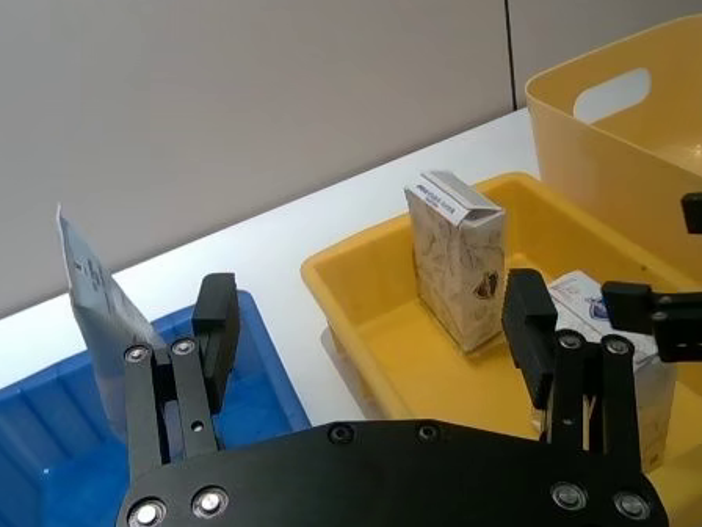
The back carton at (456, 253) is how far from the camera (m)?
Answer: 0.338
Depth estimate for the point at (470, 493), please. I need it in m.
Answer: 0.111
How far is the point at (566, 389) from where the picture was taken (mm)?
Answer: 144
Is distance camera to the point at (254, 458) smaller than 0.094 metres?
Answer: no
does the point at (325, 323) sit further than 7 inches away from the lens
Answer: yes
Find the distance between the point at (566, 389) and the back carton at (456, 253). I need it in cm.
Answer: 19.7
